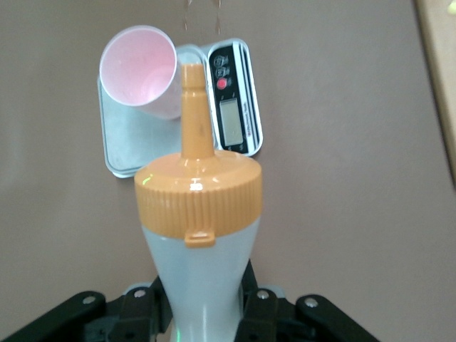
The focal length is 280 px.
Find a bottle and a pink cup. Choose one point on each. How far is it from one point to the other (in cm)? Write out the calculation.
Bottle: pixel (198, 194), depth ≈ 8.9 cm
Pink cup: pixel (140, 73), depth ≈ 30.1 cm
Offset across the image ≈ 14.5 cm
Depth offset = 30.1 − 8.9 = 21.2 cm
Distance = √(offset across the image² + depth offset²) = √(14.5² + 21.2²) = 25.7 cm
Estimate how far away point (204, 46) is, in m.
0.375
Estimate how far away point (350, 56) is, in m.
0.336
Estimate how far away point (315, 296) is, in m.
0.113
